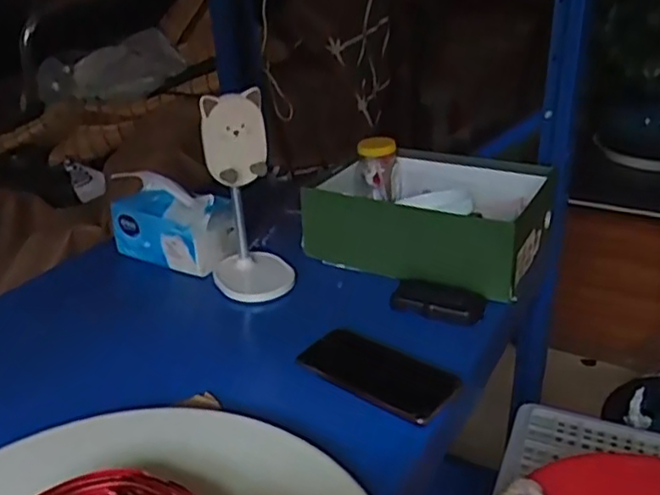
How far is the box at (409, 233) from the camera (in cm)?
93.5
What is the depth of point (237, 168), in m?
0.79
